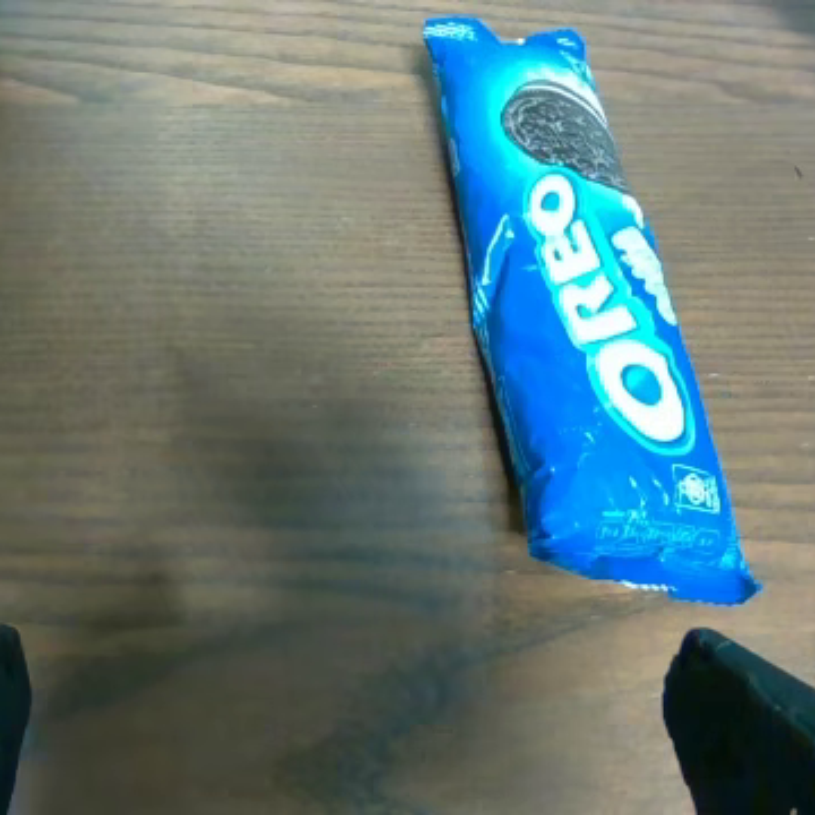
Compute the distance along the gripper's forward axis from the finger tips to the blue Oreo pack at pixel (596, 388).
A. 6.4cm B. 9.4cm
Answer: B. 9.4cm
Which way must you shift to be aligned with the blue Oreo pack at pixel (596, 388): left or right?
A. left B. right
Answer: B. right
